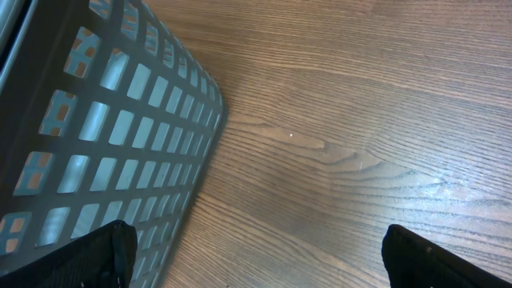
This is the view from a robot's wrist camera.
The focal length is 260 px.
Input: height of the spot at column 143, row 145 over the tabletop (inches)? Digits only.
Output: 6.3
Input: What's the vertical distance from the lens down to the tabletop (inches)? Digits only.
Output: 13.0
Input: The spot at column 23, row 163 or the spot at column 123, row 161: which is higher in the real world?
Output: spot at column 23, row 163
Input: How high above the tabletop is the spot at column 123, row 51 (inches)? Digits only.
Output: 8.3
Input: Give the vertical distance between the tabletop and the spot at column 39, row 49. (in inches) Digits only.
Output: 10.0
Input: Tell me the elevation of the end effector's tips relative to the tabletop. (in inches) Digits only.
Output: 9.3
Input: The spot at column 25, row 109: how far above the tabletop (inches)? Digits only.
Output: 9.9
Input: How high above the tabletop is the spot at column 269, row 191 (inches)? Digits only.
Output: 0.0
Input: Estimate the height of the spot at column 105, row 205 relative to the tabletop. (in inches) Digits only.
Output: 6.9
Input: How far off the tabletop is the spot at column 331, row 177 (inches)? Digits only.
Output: 0.0
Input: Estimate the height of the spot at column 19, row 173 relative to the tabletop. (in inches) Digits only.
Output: 9.5
